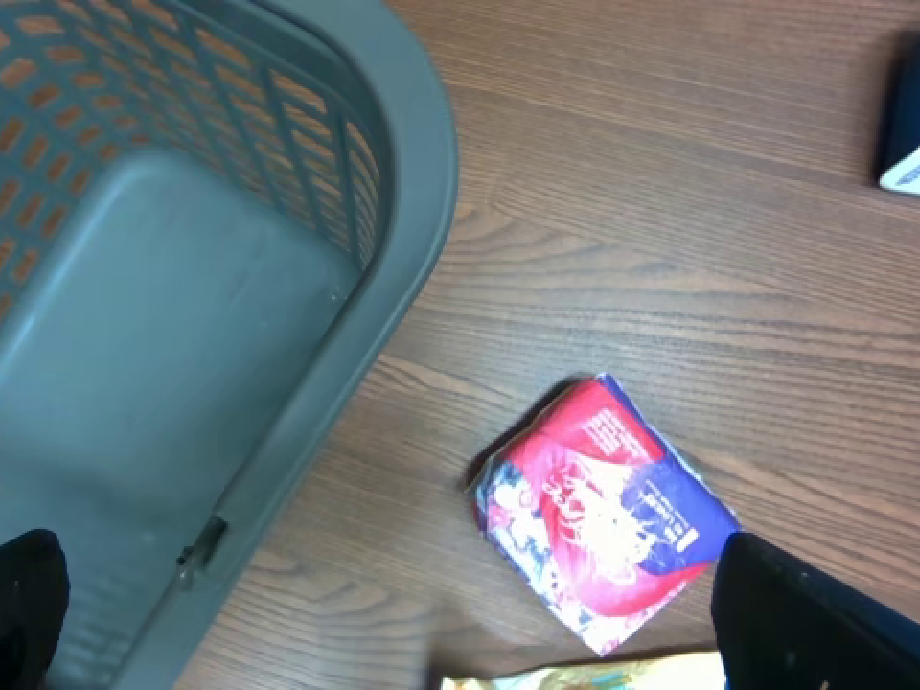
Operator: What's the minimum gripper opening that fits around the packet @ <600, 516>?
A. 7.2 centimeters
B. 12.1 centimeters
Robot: B
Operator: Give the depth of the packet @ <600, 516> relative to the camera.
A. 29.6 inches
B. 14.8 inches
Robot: B
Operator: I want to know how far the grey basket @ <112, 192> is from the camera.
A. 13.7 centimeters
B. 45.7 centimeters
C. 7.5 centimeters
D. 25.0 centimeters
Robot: B
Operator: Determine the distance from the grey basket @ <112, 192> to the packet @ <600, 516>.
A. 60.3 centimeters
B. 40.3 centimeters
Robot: B
